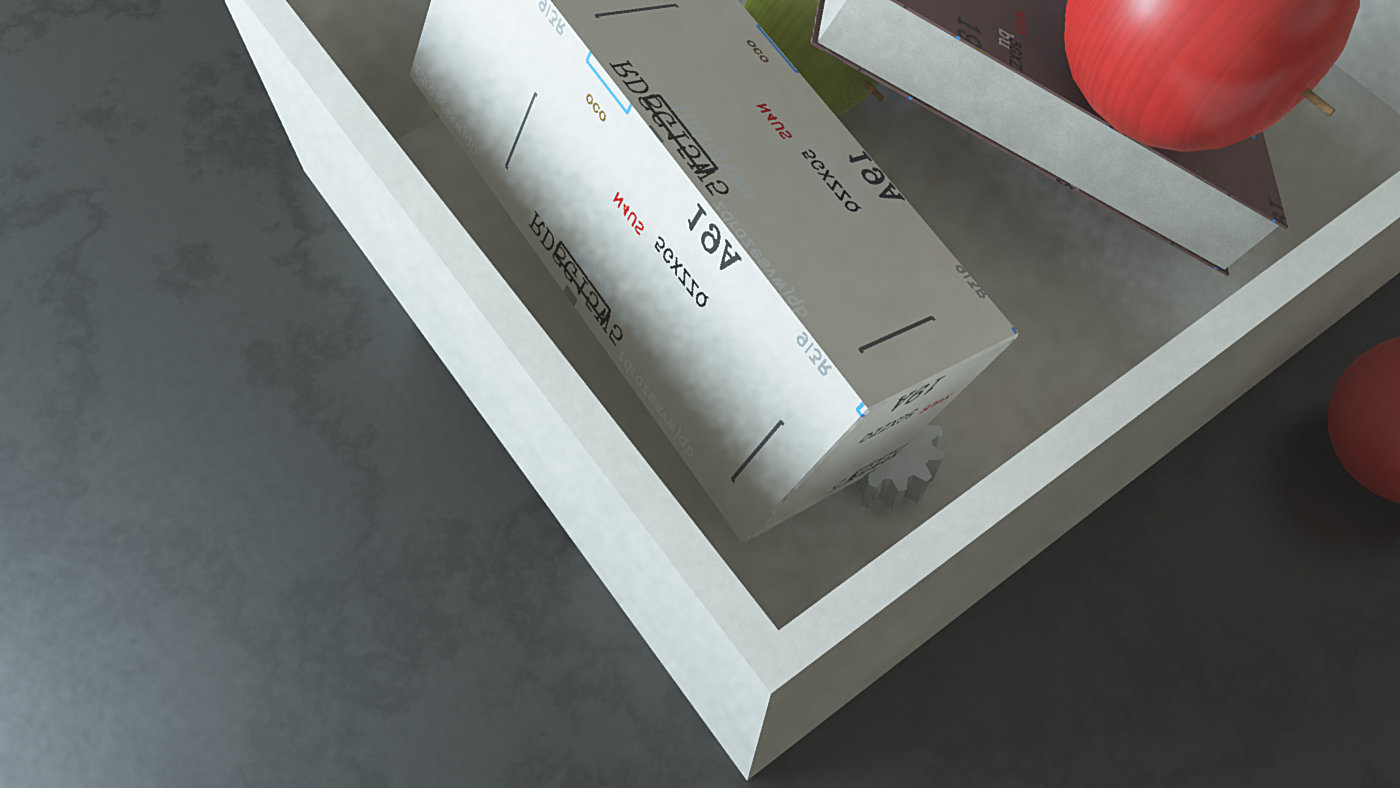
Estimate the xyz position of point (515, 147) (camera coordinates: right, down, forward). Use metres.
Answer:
(-0.060, -0.080, 0.373)

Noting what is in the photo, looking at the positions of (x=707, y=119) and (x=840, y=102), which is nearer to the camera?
(x=707, y=119)

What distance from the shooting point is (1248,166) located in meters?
0.413

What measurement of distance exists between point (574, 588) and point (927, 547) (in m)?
0.157

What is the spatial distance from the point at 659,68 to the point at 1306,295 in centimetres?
19.6

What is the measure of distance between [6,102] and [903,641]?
0.433 meters

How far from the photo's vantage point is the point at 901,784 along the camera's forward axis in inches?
14.49

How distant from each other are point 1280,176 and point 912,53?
199 millimetres

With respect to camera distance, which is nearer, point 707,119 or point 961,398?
point 707,119

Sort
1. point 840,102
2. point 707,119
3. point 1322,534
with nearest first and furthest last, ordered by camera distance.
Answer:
point 707,119
point 1322,534
point 840,102

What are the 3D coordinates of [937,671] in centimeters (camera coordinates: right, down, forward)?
(7.9, 9.2, 38.5)

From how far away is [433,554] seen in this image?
15.83 inches

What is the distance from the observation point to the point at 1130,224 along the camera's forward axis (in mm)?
465

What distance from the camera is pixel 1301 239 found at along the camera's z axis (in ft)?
1.518

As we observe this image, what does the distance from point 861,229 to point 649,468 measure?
0.336 ft

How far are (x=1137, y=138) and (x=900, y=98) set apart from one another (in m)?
0.147

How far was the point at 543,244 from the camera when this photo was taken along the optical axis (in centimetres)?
37.9

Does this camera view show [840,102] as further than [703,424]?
Yes

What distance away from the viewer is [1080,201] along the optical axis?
47.1 centimetres

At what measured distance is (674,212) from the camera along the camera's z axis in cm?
32.7

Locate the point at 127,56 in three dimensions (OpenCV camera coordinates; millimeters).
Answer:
(-250, -147, 506)

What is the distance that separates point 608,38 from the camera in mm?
339

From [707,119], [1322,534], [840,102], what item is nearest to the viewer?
[707,119]
